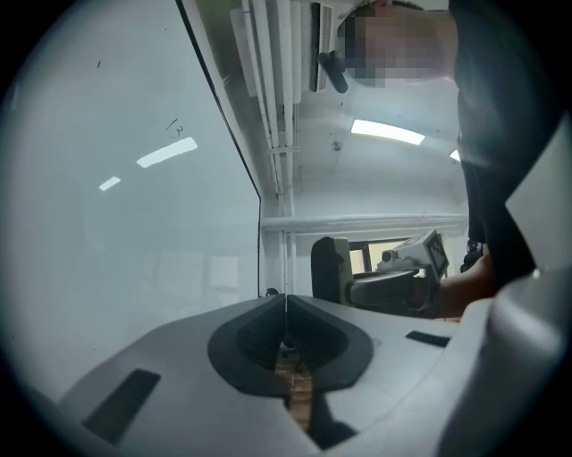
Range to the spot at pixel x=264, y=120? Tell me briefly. Maybe 46.9 inches.
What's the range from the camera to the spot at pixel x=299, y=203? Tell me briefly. 103.6 inches, roughly.
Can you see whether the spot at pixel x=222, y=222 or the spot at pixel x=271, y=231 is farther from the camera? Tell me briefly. The spot at pixel x=271, y=231 is farther.
